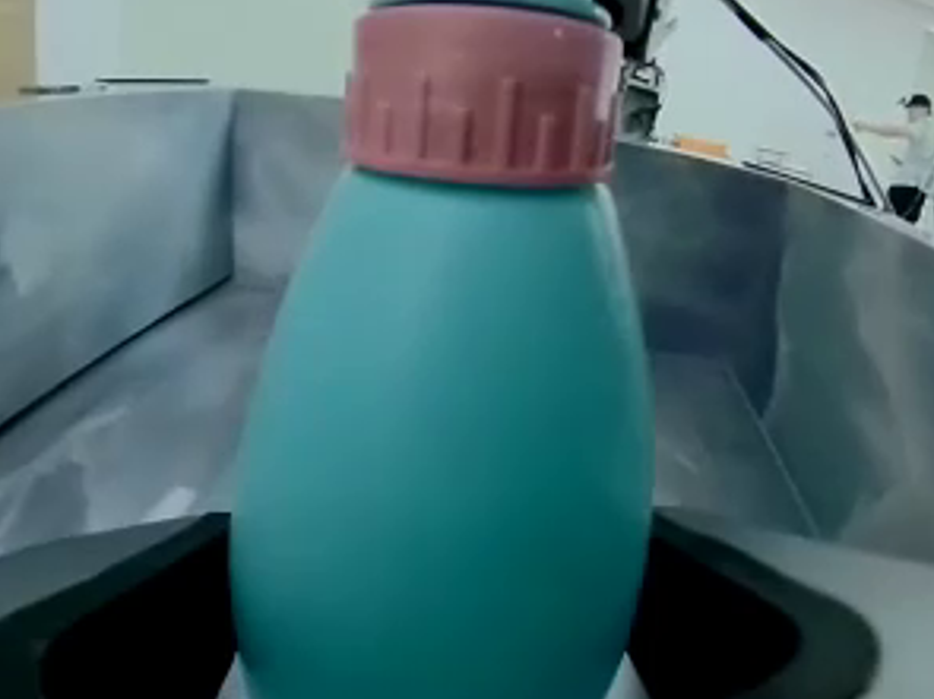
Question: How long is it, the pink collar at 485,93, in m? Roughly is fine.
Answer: 0.04m

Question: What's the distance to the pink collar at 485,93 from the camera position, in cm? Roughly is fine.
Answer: 7cm

